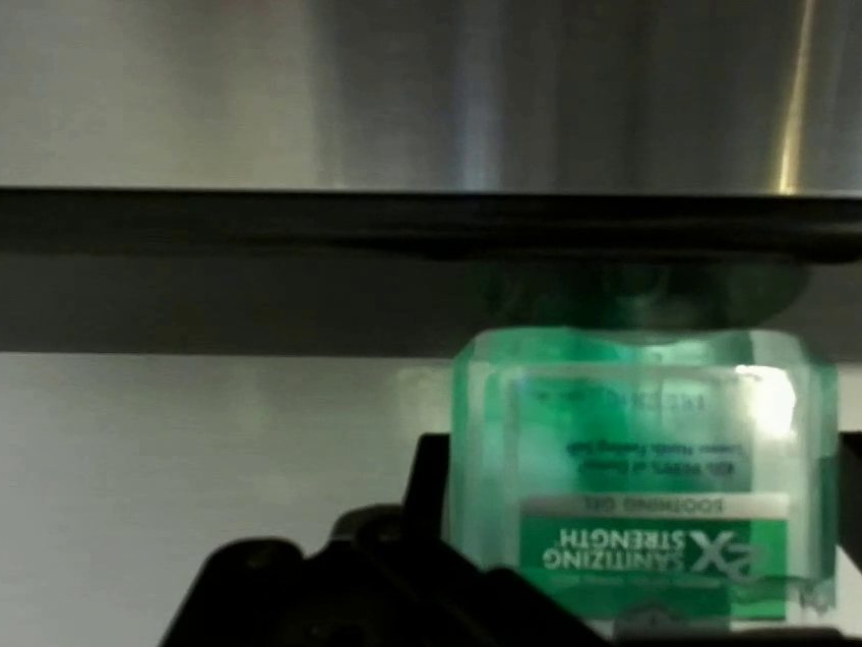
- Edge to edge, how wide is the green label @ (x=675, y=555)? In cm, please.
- I'd estimate 2.0 centimeters.
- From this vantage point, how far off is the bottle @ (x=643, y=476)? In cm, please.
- The depth is 13.3 centimeters.
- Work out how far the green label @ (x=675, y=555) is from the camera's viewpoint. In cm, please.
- Estimated at 12.9 centimeters.
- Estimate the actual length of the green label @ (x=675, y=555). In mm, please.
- Maybe 46 millimeters.
